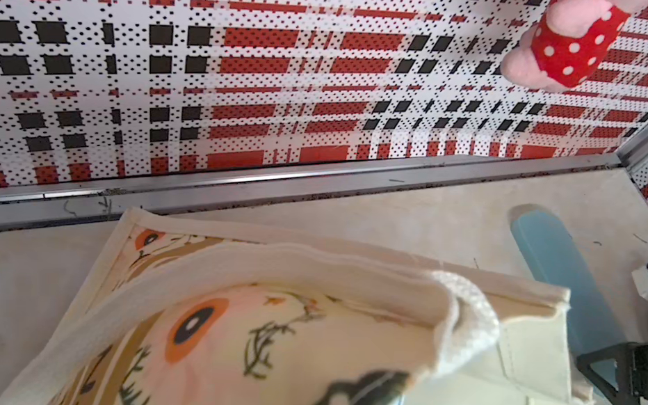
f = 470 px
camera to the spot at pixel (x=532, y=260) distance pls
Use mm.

589mm

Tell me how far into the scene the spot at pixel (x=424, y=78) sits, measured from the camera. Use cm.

54.7cm

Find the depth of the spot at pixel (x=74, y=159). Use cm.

49.1cm

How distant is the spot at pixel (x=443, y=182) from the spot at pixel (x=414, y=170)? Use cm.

4.2cm

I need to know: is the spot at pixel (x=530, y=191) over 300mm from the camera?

yes

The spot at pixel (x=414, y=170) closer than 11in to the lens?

no

